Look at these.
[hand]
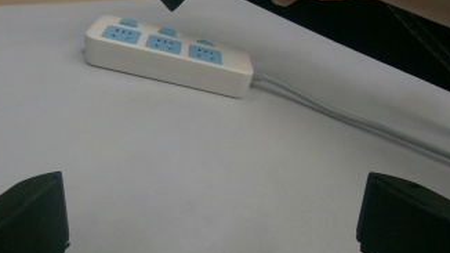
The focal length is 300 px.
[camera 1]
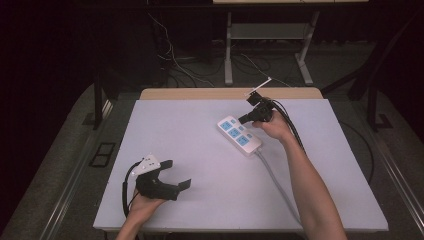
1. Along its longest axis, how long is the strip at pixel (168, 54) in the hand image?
Around 16.4 cm long.
